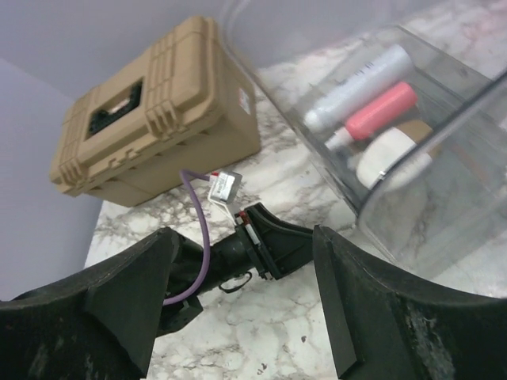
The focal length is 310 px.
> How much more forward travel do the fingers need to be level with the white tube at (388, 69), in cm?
Around 27.6 centimetres forward.
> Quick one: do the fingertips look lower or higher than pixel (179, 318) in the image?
In the image, the fingertips appear higher than pixel (179, 318).
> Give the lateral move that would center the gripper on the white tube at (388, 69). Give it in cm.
Roughly 16.9 centimetres right for the white tube at (388, 69).
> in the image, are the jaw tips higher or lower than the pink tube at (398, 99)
The jaw tips are lower in the image.
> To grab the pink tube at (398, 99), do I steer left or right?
It's right for the pink tube at (398, 99).
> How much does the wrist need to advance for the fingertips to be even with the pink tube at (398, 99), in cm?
That'd be 24.1 centimetres.
